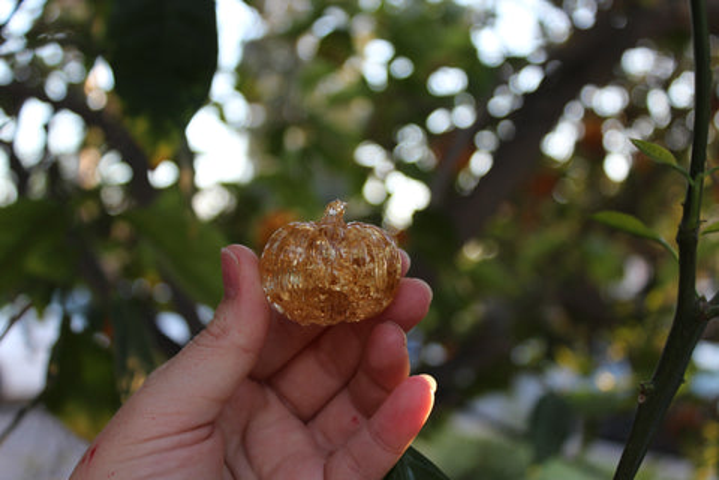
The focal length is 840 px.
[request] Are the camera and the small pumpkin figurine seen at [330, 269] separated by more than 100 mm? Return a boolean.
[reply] True
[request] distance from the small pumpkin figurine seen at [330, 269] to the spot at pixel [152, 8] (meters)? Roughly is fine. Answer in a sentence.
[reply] The actual distance between the small pumpkin figurine seen at [330, 269] and the spot at pixel [152, 8] is close to 0.10 m.
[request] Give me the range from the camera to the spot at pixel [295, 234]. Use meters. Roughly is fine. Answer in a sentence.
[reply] The distance from the camera to the spot at pixel [295, 234] is 0.27 m.
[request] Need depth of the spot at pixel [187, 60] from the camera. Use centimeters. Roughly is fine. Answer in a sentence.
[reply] The spot at pixel [187, 60] appears at a camera distance of 27 cm.
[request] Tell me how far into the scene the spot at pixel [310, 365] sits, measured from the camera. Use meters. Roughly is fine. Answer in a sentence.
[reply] The depth of the spot at pixel [310, 365] is 0.31 m.
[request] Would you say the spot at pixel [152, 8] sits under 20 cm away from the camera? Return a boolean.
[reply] False
